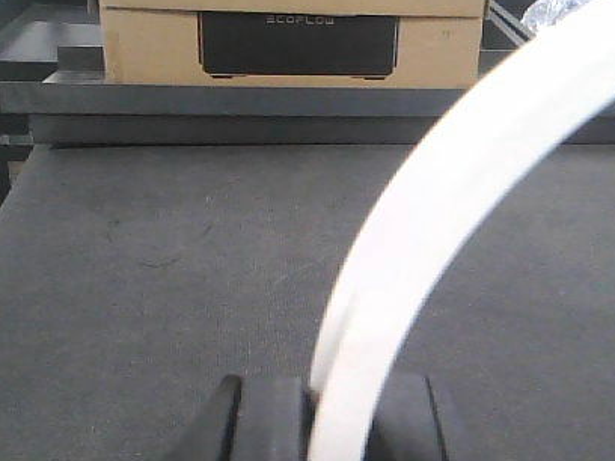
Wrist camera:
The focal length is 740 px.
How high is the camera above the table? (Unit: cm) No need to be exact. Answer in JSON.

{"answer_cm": 40}

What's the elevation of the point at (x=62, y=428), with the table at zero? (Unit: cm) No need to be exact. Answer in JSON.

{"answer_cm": 0}

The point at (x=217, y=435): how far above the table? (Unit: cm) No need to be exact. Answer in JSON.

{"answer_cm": 33}

